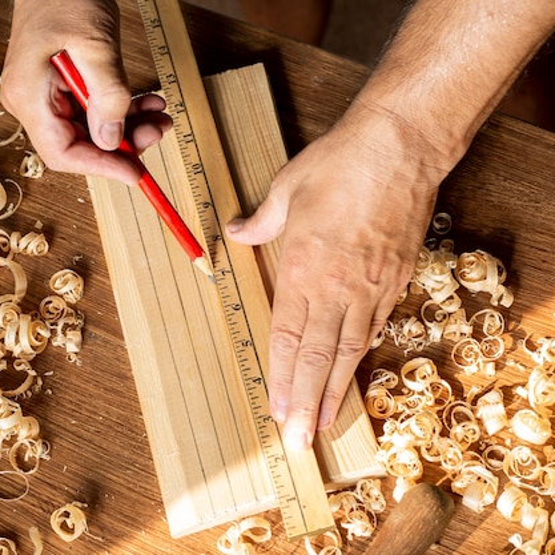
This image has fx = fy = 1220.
[INFO] physical length of the red pencil at (x=144, y=173): 166 mm
[INFO] the red pencil at (x=144, y=173) grip opening: 8 mm
[INFO] the red pencil at (x=144, y=173) camera distance: 736 mm
